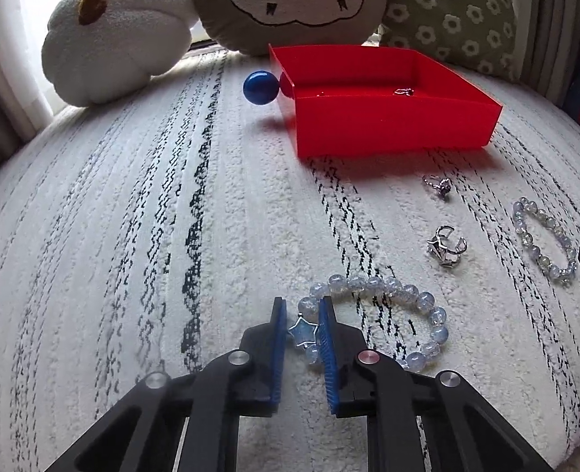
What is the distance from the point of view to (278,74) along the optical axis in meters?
0.210

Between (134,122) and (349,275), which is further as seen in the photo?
(134,122)

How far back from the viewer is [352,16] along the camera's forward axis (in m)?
0.345

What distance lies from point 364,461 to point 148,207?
208 millimetres

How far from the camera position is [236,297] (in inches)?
5.35

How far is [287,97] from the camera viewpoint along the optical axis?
0.189m

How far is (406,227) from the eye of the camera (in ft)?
0.516

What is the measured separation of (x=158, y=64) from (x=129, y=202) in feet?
1.109

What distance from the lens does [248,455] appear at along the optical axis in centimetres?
8.6

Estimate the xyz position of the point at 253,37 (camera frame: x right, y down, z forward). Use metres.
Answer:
(-0.065, -0.338, 0.368)

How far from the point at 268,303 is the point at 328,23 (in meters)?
0.452

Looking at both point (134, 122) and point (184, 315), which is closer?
point (184, 315)

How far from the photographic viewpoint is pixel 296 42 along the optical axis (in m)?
0.377

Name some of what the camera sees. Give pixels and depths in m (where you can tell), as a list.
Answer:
- pale blue bead bracelet (423, 298)
- blue ball (260, 86): 0.216 m

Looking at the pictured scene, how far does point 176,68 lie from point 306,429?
23.55 inches

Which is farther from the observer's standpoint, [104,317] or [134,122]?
[134,122]

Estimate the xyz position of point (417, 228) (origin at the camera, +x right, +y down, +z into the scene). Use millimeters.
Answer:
(80, -5, 156)

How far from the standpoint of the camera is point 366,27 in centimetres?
37.5
